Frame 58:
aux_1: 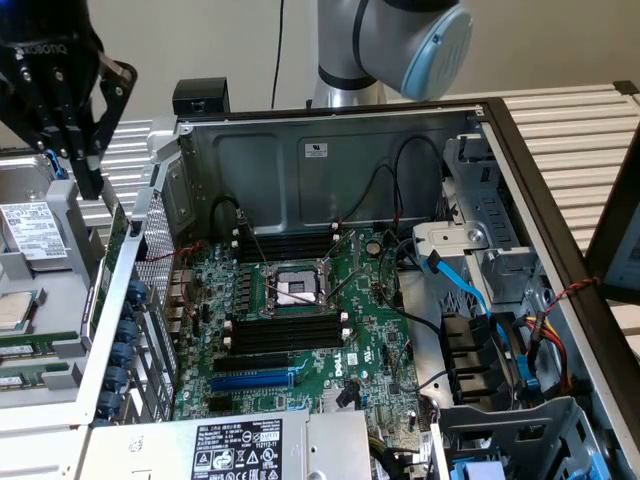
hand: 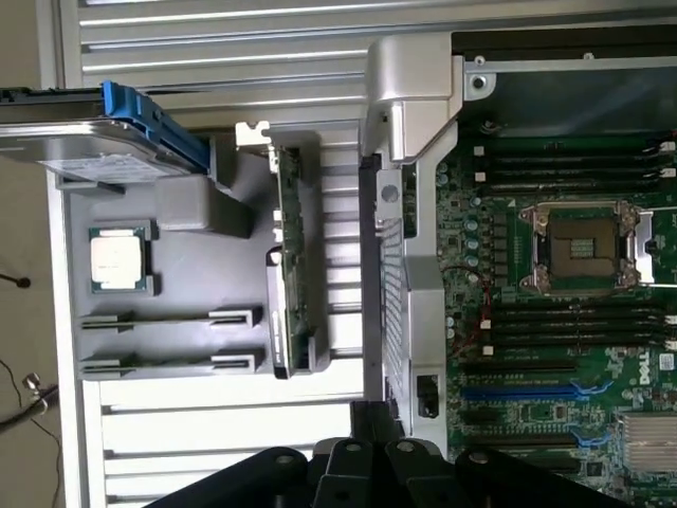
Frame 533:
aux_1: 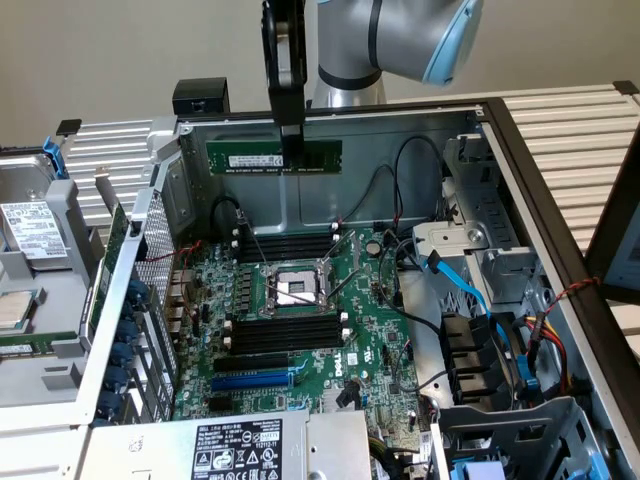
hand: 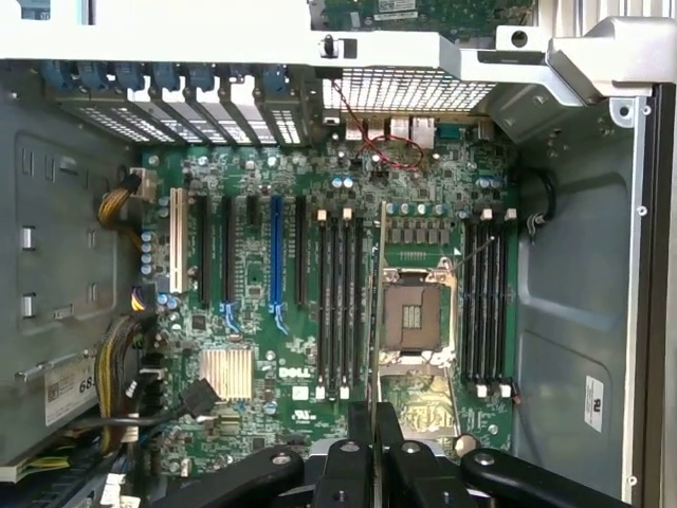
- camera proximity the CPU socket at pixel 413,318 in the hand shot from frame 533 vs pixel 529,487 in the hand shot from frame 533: pixel 529,487 in the hand shot from frame 533
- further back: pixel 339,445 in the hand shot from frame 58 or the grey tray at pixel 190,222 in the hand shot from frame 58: the grey tray at pixel 190,222 in the hand shot from frame 58
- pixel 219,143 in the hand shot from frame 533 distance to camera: 13.8 inches
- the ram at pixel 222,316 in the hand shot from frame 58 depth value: 13.5 inches
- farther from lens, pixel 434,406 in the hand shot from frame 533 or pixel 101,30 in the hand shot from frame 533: pixel 434,406 in the hand shot from frame 533
